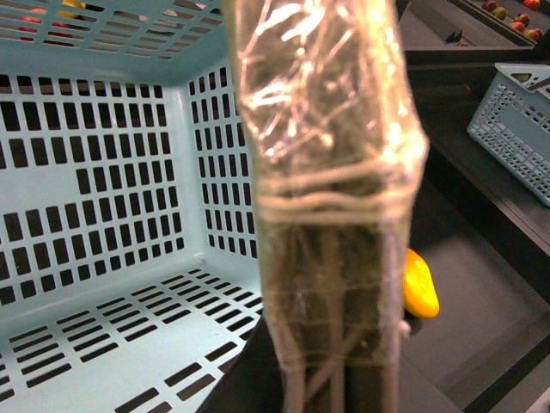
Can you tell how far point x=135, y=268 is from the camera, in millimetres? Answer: 324 mm
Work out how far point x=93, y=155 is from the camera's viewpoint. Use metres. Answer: 0.292 m
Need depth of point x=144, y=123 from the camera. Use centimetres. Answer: 31.3 cm
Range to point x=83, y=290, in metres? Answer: 0.299 m
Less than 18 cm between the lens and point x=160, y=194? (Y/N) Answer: N
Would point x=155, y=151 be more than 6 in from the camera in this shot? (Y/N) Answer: Y
